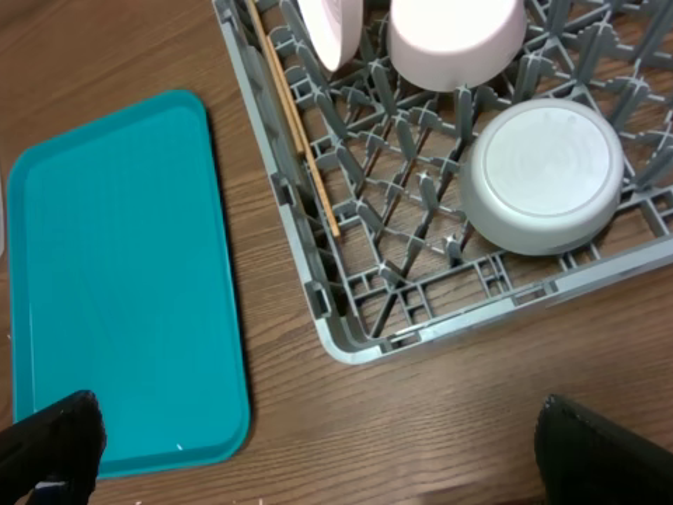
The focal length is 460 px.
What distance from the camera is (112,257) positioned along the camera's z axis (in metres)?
0.52

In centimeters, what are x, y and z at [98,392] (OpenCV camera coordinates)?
(-26.7, 15.7, 49.7)

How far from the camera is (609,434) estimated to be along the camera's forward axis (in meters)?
0.07

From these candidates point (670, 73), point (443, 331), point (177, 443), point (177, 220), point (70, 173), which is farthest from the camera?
point (70, 173)

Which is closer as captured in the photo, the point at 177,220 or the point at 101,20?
the point at 177,220

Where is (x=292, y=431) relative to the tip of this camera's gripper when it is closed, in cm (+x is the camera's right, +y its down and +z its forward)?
(-3.8, 13.6, 33.8)

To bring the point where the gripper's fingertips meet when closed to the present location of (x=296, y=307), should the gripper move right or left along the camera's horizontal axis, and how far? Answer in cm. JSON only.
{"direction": "left", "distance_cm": 3.6}

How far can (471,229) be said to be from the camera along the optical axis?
1.345 feet

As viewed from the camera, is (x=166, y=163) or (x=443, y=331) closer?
(x=443, y=331)

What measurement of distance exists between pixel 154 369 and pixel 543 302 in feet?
1.27

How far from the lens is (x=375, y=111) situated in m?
0.46

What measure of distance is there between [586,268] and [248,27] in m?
0.41

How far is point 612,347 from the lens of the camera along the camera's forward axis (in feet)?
1.22

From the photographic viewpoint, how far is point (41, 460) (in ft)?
0.24

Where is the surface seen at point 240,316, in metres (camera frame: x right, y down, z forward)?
(-0.100, 0.066, 0.467)

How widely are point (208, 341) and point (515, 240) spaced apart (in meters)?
0.31

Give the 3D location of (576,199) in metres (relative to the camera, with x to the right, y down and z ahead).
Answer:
(0.160, -0.035, 0.310)

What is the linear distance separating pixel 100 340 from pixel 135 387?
0.07m

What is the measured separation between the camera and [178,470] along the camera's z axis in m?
0.46

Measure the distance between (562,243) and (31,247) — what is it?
595 mm

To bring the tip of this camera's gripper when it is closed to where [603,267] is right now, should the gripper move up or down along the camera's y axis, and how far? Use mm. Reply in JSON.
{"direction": "up", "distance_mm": 25}

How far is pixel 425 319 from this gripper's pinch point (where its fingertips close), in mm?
328

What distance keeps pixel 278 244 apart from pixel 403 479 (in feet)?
0.81

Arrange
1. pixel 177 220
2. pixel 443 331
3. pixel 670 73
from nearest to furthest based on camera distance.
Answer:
pixel 443 331 < pixel 670 73 < pixel 177 220

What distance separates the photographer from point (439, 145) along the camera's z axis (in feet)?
1.42

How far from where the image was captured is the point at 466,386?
39.7 cm

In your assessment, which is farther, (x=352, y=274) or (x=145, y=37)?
(x=145, y=37)
